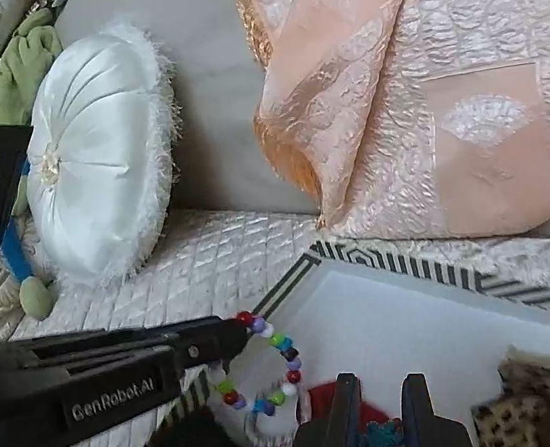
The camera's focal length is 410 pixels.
More than 600 mm between the camera and the round white cushion at x=99, y=171? (yes/no) no
Calculate the distance from the striped-rim tray at x=528, y=300 to the round white cushion at x=99, y=171. 474 mm
From the camera, how far is the striped-rim tray at x=528, y=300? 224 mm
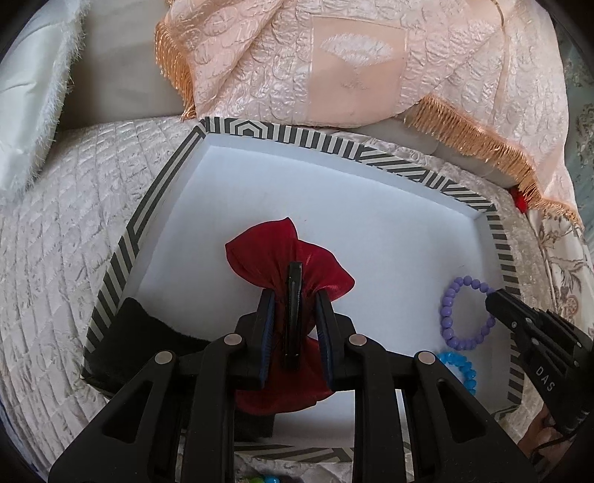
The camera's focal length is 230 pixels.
More than 60 mm between the camera and the red satin pouch at x=281, y=253? (yes/no) yes
Calculate the distance from the red satin pouch at x=281, y=253 to the black pouch at x=141, y=327. 91 mm
From the camera, how far is the spot at x=327, y=92? 204 mm
